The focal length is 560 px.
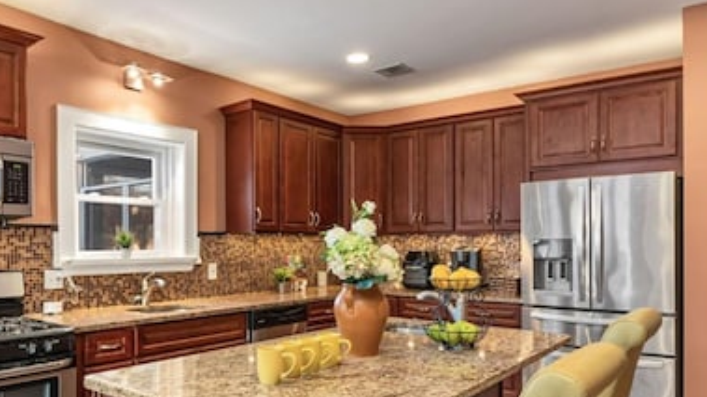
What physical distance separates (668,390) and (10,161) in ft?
13.2

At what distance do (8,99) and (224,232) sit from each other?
193 centimetres

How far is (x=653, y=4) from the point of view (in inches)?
139

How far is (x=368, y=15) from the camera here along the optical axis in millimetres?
3523

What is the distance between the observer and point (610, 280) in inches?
149

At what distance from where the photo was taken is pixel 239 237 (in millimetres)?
4546

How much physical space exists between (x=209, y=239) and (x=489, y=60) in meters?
2.50

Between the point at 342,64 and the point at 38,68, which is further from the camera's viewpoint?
the point at 342,64

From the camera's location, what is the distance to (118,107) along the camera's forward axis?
3.69 m

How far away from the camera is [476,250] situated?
5027 mm

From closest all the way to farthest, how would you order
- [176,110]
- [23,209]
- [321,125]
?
[23,209]
[176,110]
[321,125]

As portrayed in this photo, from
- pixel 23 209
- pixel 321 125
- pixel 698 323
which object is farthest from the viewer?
pixel 321 125

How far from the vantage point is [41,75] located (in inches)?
128

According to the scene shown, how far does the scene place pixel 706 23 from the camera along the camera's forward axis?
11.7 feet

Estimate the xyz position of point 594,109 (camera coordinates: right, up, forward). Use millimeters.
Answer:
(1631, 603, 4161)

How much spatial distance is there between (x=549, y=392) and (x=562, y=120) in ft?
11.4

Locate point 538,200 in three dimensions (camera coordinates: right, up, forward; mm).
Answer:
(1266, -25, 4120)

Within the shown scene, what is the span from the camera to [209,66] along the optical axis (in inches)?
168

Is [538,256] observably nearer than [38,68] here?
No

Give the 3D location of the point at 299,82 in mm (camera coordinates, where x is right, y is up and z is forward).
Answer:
(-477, 971, 4831)

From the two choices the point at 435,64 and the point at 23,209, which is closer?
the point at 23,209

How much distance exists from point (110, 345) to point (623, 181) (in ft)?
10.7

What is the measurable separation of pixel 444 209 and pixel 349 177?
3.05 feet
